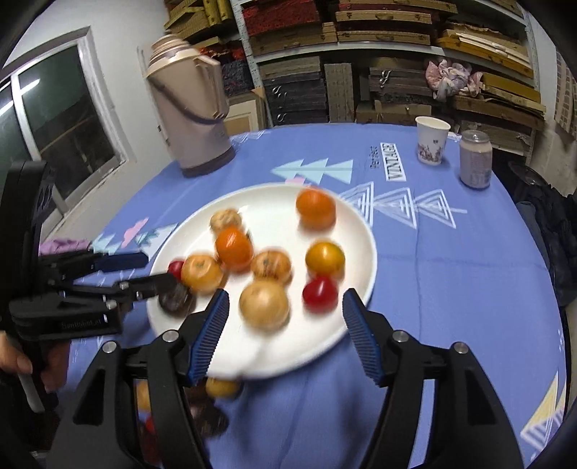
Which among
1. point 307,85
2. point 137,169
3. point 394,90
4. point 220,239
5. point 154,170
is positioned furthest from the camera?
point 154,170

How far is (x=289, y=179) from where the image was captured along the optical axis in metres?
0.393

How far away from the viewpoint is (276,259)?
21.0cm

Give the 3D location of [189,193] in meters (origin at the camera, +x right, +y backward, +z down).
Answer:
(-0.208, -0.445, -0.096)

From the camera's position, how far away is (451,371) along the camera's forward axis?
52 mm

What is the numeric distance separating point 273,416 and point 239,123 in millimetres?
1492

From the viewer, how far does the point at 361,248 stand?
21.5cm

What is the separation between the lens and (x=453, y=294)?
6.76 inches

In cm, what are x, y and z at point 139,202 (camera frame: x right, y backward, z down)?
(-38.2, -48.7, -9.1)

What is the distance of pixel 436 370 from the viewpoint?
5.9 cm

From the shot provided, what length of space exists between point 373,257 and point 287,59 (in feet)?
4.543

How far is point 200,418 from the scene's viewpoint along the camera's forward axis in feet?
0.377

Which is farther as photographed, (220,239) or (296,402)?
(220,239)

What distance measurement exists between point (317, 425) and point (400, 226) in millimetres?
238

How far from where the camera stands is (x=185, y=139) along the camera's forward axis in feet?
1.469

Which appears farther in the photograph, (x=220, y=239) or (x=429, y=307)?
(x=220, y=239)

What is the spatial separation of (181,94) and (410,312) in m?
0.552
